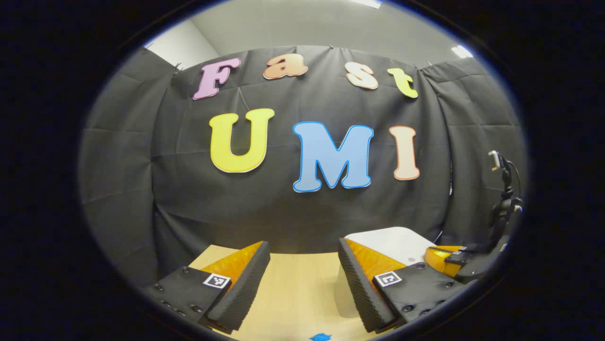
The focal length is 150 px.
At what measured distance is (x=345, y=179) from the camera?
694 mm

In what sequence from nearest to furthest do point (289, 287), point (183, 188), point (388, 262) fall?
point (388, 262), point (289, 287), point (183, 188)

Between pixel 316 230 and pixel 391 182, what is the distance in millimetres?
490

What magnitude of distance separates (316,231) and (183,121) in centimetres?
105.3

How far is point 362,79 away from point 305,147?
0.621 meters

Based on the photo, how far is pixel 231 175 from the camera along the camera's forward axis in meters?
0.671

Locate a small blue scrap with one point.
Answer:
[320,336]

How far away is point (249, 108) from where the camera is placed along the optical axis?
0.682m

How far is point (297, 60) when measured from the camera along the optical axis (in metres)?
0.677

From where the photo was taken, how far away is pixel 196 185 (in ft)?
2.169

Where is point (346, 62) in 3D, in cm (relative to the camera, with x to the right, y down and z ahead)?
(28.9, -81.3, 68.9)

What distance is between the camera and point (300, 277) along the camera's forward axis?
49.9 cm

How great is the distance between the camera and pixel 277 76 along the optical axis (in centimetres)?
68.2

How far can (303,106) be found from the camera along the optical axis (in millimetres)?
692

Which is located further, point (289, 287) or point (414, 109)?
point (414, 109)

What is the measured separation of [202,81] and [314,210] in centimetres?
116.2

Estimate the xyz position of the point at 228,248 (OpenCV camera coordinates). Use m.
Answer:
(-0.410, 0.474, 0.680)
